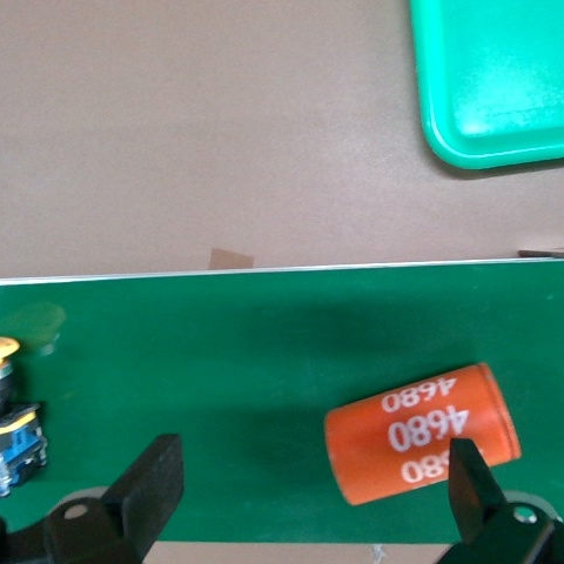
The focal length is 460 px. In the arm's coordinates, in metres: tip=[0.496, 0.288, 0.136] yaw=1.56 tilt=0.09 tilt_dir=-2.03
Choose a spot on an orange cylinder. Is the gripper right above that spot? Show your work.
Orange cylinder: pixel (387, 440)
Going straight down, the gripper lands at: (339, 389)
Offset right in the picture ≈ 0.024 m
Offset up in the picture ≈ -0.015 m
Picture right, in the arm's axes = (cos(yaw), sin(yaw)) = (cos(1.56), sin(1.56)) = (0.011, 1.000)
Picture up, in the arm's axes = (-sin(yaw), cos(yaw)) = (-1.000, 0.011)
Move = offset right × picture right + offset up × picture up = 0.024 × (0.011, 1.000) + (-0.015) × (-1.000, 0.011) = (0.015, 0.024) m
New position = tip + move = (0.496, 0.288) + (0.015, 0.024) = (0.511, 0.312) m
Distance to move = √(0.015² + 0.024²) = 0.028 m
Lined up (within 0.02 m)? 0.028 ≥ 0.02, so no
